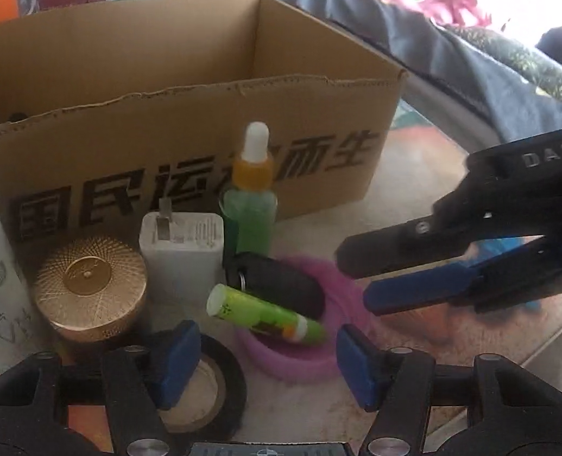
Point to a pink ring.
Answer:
[301,355]

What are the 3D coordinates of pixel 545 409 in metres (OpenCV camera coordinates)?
(0.054, 0.037, 0.064)

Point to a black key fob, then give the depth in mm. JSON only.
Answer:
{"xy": [278, 285], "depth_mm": 203}

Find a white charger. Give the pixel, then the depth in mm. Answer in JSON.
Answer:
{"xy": [182, 245], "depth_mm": 192}

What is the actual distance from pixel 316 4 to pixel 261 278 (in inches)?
28.12

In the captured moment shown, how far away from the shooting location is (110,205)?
197 mm

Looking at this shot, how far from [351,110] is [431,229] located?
121 mm

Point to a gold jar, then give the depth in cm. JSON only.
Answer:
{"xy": [88, 293], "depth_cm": 16.6}

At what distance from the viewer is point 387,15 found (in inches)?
23.94

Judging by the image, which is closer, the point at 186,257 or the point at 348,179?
the point at 186,257

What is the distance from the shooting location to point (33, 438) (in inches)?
2.17

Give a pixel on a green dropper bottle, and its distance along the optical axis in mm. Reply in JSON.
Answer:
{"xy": [250, 198], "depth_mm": 204}

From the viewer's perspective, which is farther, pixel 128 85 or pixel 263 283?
pixel 128 85

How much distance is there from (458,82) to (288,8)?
0.926 ft

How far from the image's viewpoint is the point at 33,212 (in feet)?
0.567

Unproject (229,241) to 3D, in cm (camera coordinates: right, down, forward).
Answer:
(-2.7, 0.7, 21.8)

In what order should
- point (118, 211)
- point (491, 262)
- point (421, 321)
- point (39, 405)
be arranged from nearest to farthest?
point (39, 405) < point (491, 262) < point (118, 211) < point (421, 321)

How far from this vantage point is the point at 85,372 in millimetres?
86

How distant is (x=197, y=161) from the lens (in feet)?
0.679

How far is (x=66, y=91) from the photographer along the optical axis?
0.326 meters

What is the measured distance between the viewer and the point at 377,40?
1.981 feet

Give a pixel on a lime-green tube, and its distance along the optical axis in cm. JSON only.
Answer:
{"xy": [264, 315], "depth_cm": 18.2}

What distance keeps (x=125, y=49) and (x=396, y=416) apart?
368mm
